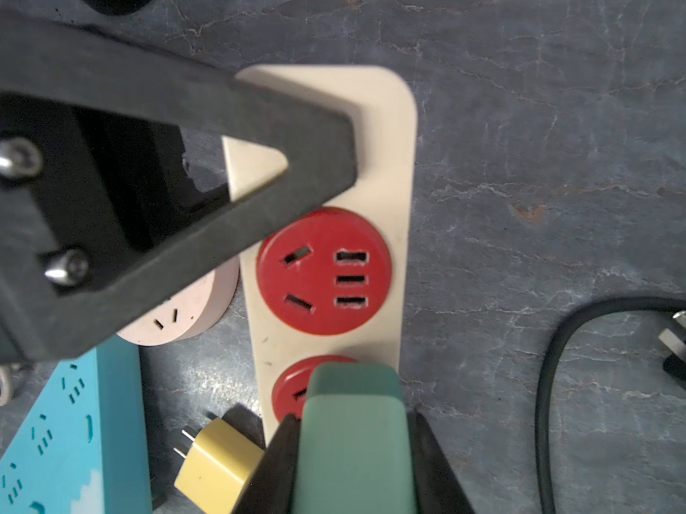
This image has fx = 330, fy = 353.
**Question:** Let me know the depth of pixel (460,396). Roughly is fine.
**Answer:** 8 in

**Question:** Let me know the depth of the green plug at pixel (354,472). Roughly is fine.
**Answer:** 3 in

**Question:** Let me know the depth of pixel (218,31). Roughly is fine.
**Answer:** 10 in

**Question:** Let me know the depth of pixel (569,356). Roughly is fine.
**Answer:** 8 in

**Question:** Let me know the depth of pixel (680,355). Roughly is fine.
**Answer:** 7 in

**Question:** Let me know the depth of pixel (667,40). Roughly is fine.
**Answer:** 7 in

